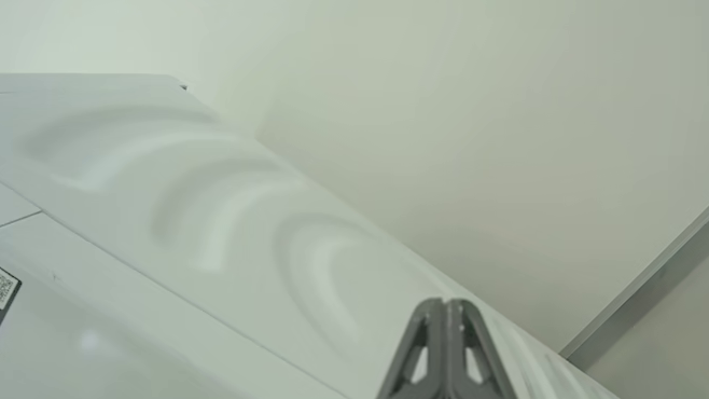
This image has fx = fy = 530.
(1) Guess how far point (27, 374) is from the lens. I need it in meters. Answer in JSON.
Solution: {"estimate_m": 0.282}
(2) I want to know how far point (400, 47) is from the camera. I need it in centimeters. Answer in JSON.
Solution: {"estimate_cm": 76.0}
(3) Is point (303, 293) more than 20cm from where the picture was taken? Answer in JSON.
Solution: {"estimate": true}
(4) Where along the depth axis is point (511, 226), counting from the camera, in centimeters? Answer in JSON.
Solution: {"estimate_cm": 81.8}
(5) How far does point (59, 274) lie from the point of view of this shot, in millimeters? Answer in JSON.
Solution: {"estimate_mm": 280}
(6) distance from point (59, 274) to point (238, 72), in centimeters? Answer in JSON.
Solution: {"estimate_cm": 54.9}
